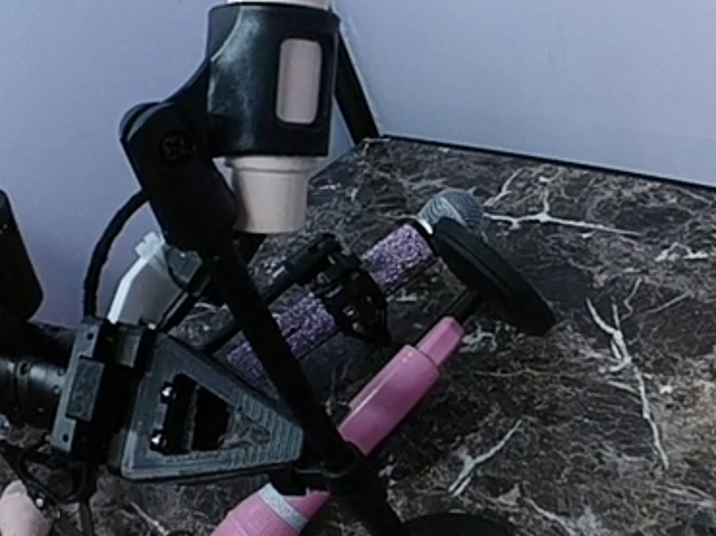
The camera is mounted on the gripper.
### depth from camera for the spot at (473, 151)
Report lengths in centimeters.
I'd estimate 76.0 centimeters.

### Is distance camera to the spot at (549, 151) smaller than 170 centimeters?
Yep

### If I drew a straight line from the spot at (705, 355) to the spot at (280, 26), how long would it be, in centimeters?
It's about 36.4 centimeters.

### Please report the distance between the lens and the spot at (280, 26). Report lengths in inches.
Approximately 7.1 inches.

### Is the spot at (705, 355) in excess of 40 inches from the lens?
Nope

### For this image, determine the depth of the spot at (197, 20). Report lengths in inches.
Close to 30.1 inches.

